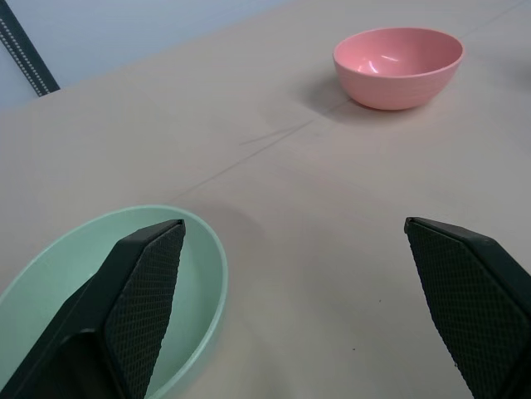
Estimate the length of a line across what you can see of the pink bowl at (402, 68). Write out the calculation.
Actual span ≈ 12.0 cm
Edges: (336, 68), (456, 68)
Apparent span = 456 − 336 = 120 px
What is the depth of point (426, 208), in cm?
26.4
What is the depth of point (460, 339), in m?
0.074
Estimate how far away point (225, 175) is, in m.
0.336
